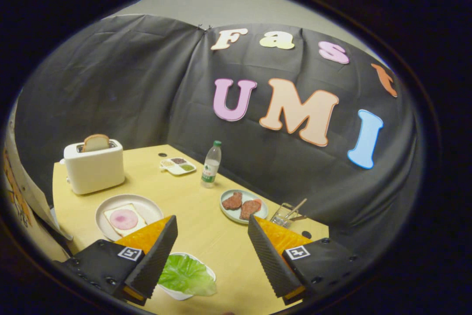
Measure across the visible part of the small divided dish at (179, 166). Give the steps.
Actual span ≈ 18.3 cm
Edge pixels: (160, 166), (195, 166)
Span in pixels = 195 - 160 = 35 px
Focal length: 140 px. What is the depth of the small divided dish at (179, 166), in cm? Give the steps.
Depth = focal length × actual span / span in pixels = 140 × 18.3 / 35 = 73.2 cm
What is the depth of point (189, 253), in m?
0.30
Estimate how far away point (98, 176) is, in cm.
35.4
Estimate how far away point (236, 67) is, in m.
0.65
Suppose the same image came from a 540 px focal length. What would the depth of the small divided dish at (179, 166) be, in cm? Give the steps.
Depth = focal length × actual span / span in pixels = 540 × 18.3 / 35 = 282.3 cm
